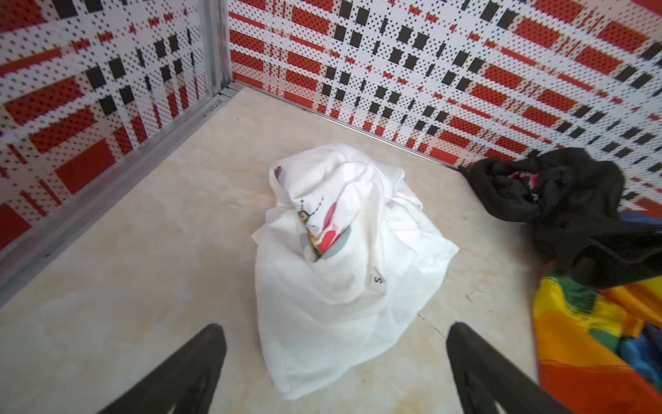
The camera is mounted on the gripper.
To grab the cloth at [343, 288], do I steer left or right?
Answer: Right.
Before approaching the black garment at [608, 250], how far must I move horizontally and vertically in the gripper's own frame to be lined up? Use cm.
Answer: Right by 33.5 centimetres and down by 8.4 centimetres.
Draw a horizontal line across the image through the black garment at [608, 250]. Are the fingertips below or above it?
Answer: Below.
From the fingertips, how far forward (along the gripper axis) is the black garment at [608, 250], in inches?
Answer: 6.3 inches.
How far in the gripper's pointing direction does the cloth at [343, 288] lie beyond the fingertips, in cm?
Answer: 8.7 centimetres.
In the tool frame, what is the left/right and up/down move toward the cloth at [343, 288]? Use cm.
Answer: Right by 1.0 centimetres and down by 6.2 centimetres.
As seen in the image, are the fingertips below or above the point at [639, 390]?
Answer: Above.
